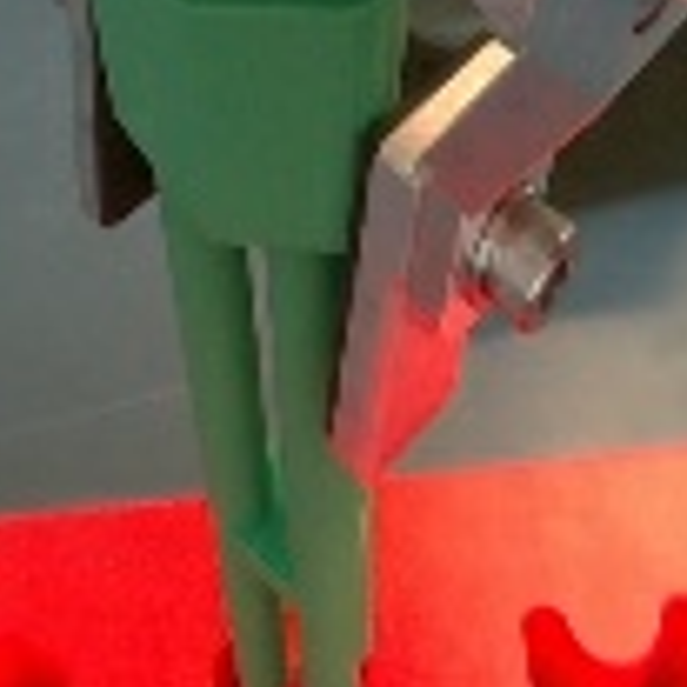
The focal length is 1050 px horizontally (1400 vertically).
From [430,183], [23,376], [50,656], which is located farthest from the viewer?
[23,376]

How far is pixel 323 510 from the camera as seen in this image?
0.539 ft

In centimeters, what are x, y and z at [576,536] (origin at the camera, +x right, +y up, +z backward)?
(5.5, -3.5, -25.6)

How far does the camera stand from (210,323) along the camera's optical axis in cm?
15.8

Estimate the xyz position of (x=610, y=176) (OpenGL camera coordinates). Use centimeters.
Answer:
(8.7, 4.1, -37.2)

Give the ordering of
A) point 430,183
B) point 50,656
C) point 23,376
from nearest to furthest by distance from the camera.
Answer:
point 430,183 → point 50,656 → point 23,376

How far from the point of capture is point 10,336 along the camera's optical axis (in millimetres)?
351

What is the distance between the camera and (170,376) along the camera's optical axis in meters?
0.342

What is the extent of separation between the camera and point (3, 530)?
0.837ft

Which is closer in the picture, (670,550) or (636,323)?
(670,550)

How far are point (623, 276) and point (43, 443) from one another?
0.641ft

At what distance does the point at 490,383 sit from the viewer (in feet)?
1.124

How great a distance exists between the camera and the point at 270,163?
12.1 cm

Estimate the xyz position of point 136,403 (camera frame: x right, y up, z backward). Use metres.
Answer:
(-0.068, -0.015, -0.337)

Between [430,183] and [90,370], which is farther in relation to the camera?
[90,370]

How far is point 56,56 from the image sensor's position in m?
0.422

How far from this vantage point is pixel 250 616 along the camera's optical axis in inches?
8.17

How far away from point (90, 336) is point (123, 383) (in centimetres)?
2.0

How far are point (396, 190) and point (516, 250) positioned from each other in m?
0.013

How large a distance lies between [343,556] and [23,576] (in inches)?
4.40

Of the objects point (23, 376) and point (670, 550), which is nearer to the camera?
point (670, 550)

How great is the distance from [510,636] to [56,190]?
0.733ft

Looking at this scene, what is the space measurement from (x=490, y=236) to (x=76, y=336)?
0.847ft
